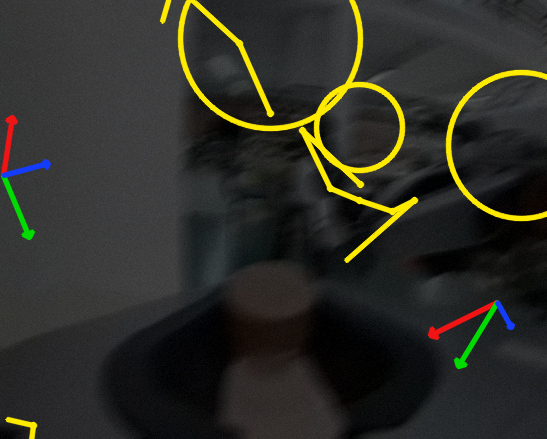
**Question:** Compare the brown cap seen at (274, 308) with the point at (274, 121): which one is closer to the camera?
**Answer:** The brown cap seen at (274, 308).

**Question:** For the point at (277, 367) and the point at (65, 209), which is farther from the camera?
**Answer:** The point at (65, 209).

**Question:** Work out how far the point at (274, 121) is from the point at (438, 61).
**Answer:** Approximately 3.2 meters.

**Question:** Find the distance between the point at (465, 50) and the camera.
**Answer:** Approximately 2.0 meters.

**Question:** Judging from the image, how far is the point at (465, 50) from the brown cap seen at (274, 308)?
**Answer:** Approximately 3.8 meters.

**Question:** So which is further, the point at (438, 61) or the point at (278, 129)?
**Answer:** The point at (278, 129).

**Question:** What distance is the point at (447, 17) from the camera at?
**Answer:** Approximately 1.7 meters.

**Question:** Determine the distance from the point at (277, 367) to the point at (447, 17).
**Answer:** Approximately 3.5 meters.

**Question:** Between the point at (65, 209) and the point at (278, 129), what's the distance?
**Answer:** Approximately 4.7 meters.

